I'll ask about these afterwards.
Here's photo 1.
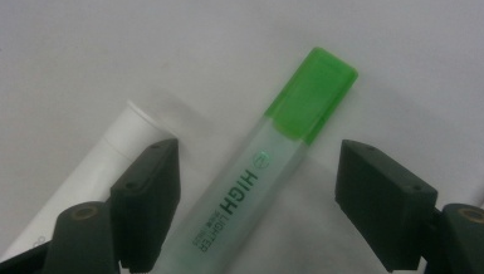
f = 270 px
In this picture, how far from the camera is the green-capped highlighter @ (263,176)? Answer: 11.2 cm
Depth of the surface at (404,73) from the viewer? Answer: 13.1 cm
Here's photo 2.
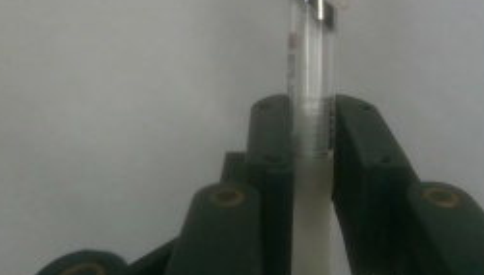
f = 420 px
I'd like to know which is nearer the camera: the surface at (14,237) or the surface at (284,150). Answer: the surface at (284,150)
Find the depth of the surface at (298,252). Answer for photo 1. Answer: 11.9 cm
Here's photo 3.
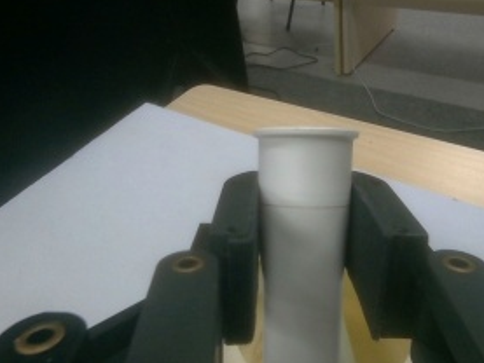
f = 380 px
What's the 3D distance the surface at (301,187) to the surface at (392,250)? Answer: 2.1 cm
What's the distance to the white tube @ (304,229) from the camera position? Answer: 7.8 cm
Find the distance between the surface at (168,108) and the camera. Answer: 54.4 cm
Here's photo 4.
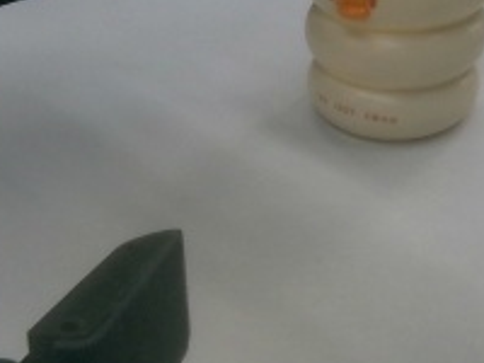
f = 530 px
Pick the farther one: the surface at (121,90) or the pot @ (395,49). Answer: the surface at (121,90)
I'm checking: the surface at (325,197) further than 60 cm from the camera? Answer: no
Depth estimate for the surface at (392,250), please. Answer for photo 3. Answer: 6.8 cm
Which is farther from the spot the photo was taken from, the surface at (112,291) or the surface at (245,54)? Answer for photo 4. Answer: the surface at (245,54)
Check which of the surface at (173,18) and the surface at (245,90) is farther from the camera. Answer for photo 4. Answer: the surface at (173,18)
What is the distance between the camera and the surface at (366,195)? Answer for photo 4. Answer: 26.7 cm
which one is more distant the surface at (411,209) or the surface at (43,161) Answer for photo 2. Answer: the surface at (43,161)
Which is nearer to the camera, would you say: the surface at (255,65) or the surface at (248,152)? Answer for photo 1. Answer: the surface at (248,152)
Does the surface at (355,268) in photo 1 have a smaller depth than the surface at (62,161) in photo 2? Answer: yes
